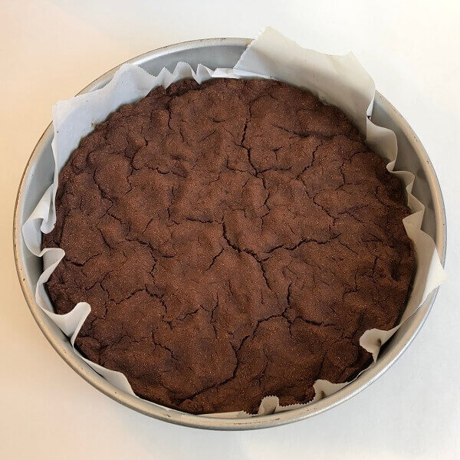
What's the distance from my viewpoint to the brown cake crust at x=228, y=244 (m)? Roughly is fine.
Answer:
Around 0.55m.
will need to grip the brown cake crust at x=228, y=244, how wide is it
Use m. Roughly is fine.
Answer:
Maybe 0.21m.
